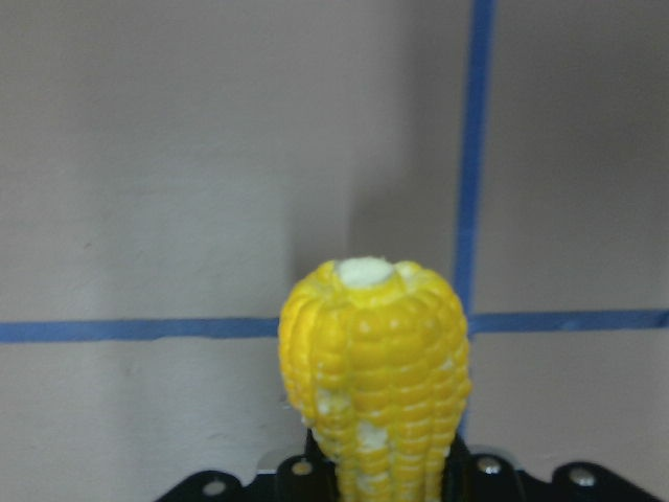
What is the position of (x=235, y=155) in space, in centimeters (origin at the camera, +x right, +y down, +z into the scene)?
(-4.6, -4.4, 21.8)

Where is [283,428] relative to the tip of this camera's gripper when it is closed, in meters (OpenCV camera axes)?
(-0.039, 0.031, 0.083)

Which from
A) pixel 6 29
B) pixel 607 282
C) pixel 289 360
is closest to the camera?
pixel 289 360

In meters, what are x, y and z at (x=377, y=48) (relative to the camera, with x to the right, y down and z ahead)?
(0.018, -0.089, 0.212)

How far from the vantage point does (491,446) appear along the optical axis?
0.251m

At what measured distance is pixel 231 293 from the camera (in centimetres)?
22.9

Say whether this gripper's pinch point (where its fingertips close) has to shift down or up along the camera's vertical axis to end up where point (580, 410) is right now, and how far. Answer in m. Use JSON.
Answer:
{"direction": "down", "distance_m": 0.024}

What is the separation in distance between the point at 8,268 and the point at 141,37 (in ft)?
0.397

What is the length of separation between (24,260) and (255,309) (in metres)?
0.107

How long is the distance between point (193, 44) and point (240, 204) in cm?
7.1

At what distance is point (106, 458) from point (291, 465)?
173 mm

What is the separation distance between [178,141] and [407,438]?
16.3 centimetres

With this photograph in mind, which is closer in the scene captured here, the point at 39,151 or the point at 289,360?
the point at 289,360

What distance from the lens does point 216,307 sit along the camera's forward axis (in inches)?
9.07

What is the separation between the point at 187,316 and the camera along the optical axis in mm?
230

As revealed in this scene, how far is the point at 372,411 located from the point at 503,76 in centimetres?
17.0

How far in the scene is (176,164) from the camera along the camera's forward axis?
0.713 ft

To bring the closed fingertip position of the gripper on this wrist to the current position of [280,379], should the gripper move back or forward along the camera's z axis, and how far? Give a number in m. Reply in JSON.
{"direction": "forward", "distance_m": 0.078}

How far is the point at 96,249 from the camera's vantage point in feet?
0.730

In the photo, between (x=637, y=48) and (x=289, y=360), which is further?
(x=637, y=48)

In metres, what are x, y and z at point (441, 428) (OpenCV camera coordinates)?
(0.026, 0.043, 0.119)

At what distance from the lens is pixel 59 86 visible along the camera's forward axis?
209mm

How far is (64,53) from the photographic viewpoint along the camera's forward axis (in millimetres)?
206

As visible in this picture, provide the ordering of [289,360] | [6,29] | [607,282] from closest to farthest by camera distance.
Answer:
[289,360] → [6,29] → [607,282]

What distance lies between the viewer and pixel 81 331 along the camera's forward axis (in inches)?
9.01

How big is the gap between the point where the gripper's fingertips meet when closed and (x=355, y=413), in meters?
0.053

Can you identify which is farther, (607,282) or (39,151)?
(607,282)
